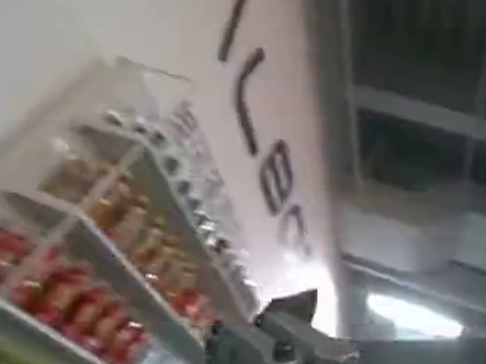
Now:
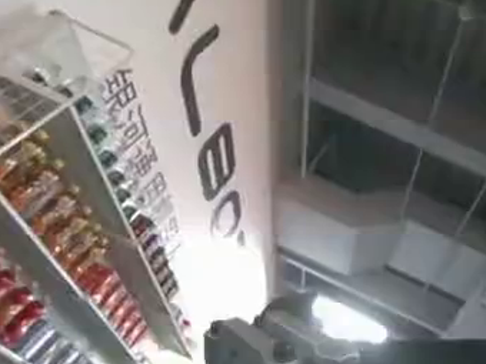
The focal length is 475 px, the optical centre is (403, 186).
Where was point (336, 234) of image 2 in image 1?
[399, 235]
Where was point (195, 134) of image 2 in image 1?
[253, 155]
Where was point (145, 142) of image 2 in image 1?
[210, 167]
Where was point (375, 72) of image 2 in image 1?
[416, 68]
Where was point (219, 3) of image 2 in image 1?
[261, 28]
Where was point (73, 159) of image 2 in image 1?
[154, 192]
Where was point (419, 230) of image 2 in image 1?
[480, 220]
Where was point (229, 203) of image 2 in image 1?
[292, 217]
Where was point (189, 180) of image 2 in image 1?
[253, 199]
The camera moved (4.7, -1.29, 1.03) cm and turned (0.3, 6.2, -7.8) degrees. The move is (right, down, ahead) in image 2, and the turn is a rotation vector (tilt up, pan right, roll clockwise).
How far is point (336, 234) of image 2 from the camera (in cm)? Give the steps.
In image 1: (399, 235)
Lens distortion: small
Without the rotation = (399, 235) rotated by (-0.3, -6.2, 7.8) degrees = (341, 233)
Shift in x = 341 − 336 = 5 px, too small to triangulate
Depth ≈ 539.8 cm
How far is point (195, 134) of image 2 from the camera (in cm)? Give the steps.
In image 1: (253, 155)
Lens distortion: small
Without the rotation = (253, 155) rotated by (-0.3, -6.2, 7.8) degrees = (200, 132)
Shift in x = 200 − 195 = 5 px, too small to triangulate
Depth ≈ 306.2 cm
